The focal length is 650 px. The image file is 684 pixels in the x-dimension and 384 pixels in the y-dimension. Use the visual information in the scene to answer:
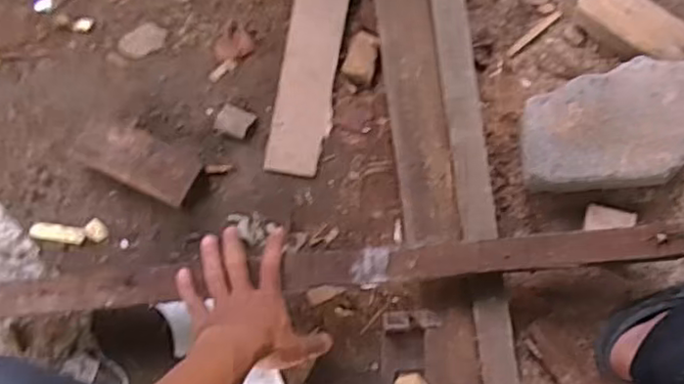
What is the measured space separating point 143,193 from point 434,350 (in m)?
0.36

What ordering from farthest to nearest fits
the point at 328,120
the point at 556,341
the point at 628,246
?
the point at 328,120 > the point at 556,341 > the point at 628,246

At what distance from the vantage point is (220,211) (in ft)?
2.57

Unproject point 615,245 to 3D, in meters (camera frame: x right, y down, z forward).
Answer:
(0.274, 0.054, 0.611)

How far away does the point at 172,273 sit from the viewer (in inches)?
26.38

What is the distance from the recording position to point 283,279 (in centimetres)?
65.3

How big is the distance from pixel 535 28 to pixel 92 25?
523 millimetres

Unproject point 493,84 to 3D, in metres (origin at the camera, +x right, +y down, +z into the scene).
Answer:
(0.186, -0.129, 0.770)

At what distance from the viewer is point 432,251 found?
0.64 metres

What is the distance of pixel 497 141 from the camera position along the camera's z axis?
0.75 meters

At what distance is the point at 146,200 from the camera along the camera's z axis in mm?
792

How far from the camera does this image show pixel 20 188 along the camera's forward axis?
79.9 cm

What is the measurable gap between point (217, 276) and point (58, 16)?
1.274ft

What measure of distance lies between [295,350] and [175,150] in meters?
0.28

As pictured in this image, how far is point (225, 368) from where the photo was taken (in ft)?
1.55

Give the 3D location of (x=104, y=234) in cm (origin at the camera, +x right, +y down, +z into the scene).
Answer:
(-26.1, 5.1, 78.9)

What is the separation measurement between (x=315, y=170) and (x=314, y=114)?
0.214 ft

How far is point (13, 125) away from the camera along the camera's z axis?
0.81m

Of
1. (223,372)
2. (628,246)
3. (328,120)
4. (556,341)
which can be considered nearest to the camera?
(223,372)

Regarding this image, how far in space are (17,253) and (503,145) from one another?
0.56m

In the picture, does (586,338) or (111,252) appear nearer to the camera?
(586,338)

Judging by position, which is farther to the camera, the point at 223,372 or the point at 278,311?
the point at 278,311
